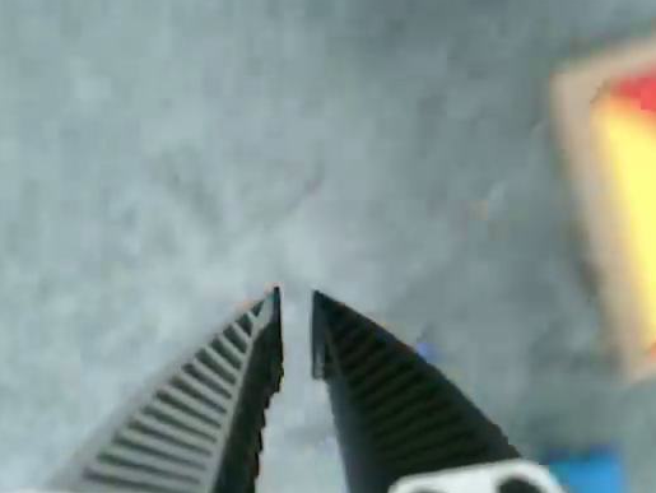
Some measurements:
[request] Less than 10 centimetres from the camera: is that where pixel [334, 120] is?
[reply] no
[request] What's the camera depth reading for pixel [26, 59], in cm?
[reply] 18.0
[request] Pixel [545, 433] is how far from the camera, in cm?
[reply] 24.6
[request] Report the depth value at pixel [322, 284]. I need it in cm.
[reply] 21.5
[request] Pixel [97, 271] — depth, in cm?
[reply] 21.3
